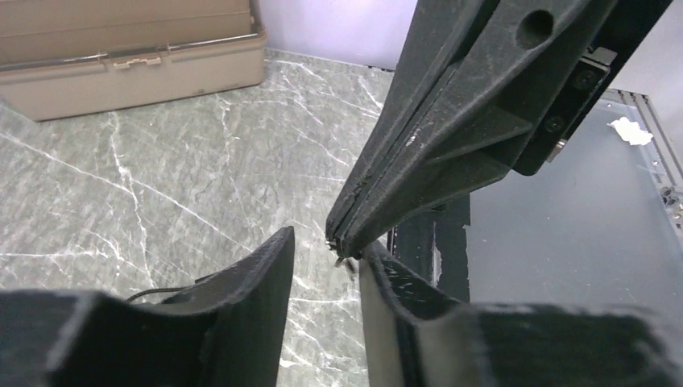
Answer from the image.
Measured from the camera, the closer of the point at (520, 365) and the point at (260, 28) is the point at (520, 365).
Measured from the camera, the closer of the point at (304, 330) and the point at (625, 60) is the point at (625, 60).
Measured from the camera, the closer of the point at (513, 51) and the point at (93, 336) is the point at (93, 336).
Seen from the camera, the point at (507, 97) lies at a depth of 0.119m.
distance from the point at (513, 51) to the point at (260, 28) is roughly 0.606m
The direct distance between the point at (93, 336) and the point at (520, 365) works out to 0.039m.
